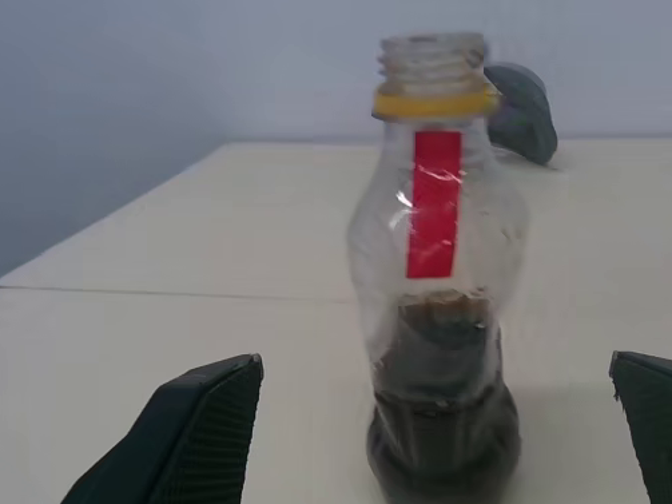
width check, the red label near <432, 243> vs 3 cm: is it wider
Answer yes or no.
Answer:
No
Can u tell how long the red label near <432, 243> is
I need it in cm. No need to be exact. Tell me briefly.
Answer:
Somewhere around 4 cm.
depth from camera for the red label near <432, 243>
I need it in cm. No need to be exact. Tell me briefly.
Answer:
Depth: 14 cm.
